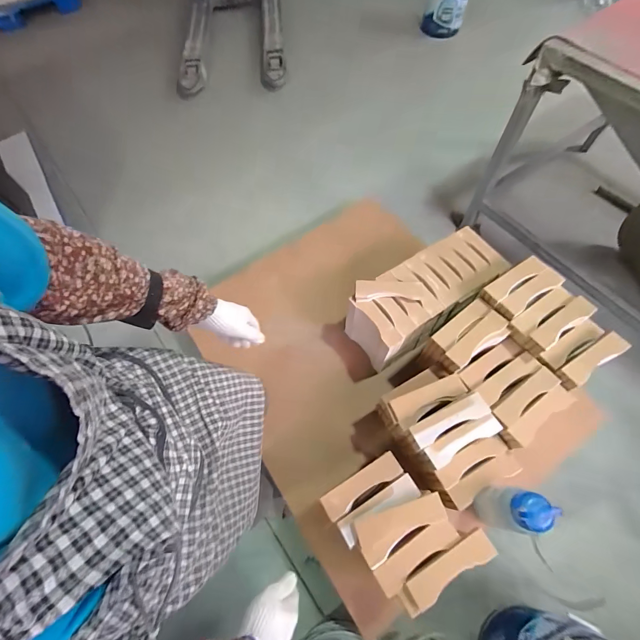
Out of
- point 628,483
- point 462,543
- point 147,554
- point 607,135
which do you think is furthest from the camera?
point 607,135

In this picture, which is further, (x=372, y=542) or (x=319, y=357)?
(x=319, y=357)

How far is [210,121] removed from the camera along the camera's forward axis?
2252mm

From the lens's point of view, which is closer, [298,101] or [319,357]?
[319,357]

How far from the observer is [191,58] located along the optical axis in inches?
83.83

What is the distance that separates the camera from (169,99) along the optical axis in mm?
2262

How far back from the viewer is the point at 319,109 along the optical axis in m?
2.163

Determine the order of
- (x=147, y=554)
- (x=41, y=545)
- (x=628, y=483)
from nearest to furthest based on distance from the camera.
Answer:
(x=41, y=545), (x=147, y=554), (x=628, y=483)

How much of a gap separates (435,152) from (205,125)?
59.55 inches

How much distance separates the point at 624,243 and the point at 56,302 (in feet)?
6.072

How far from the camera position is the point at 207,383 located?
608 millimetres

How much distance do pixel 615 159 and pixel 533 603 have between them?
1874mm

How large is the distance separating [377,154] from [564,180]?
3.364 ft

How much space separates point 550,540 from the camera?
99.5 cm

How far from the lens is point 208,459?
0.553 meters

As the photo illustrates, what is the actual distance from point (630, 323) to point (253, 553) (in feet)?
4.636

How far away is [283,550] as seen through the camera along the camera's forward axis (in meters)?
1.022

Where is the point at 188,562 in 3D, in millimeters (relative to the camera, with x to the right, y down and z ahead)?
(-181, 334, 460)

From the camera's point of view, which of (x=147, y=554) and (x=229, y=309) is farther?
(x=229, y=309)

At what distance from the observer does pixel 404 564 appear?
0.691 meters

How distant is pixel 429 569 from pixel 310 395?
57.2 centimetres

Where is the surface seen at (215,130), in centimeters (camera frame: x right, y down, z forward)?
(-70.1, -127.8, 225.1)

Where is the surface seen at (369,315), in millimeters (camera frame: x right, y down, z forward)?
(141, -14, 963)
